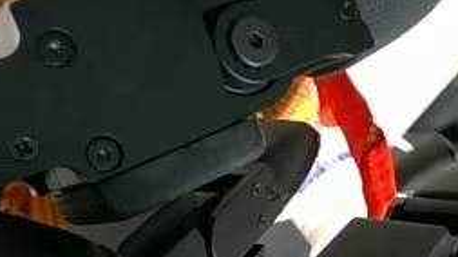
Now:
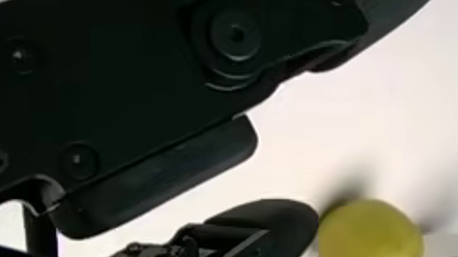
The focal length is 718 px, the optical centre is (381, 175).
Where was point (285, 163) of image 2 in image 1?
hidden
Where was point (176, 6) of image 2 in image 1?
on the gripper
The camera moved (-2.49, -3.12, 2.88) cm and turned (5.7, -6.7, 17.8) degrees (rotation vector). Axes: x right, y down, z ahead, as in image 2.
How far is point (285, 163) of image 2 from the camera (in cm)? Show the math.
Same point in image 1: hidden, so can't triangulate
Estimated depth ≈ 37.8 cm
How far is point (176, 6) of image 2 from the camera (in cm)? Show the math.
Same point in image 1: it moves with the camera, so can't triangulate
Estimated depth ≈ 8.2 cm
